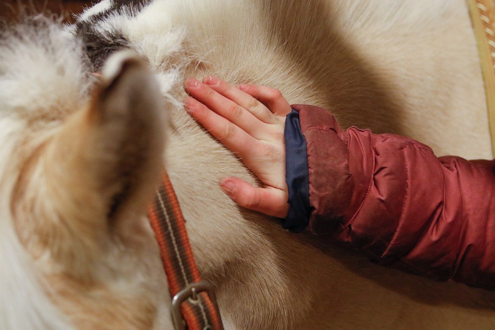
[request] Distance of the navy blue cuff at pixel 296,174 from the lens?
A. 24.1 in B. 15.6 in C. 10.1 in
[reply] B
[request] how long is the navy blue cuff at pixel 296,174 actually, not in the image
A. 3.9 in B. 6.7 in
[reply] A
